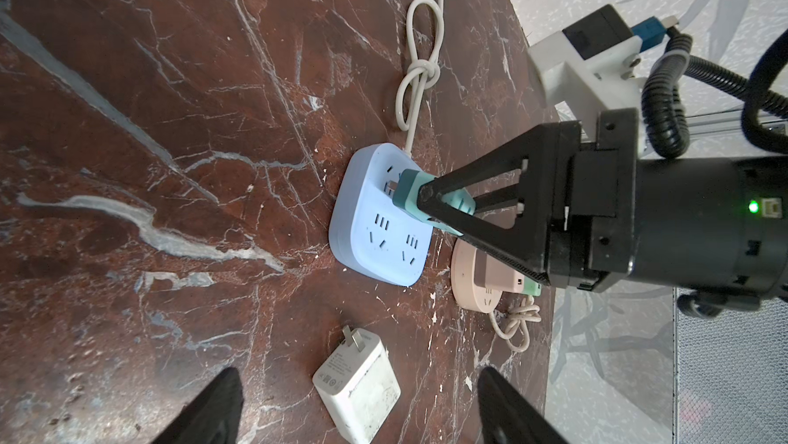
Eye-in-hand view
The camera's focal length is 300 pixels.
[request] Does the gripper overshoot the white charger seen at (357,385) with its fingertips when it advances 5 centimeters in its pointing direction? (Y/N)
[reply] N
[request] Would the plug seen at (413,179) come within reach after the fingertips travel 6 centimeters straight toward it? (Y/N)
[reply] N
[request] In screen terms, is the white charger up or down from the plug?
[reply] down
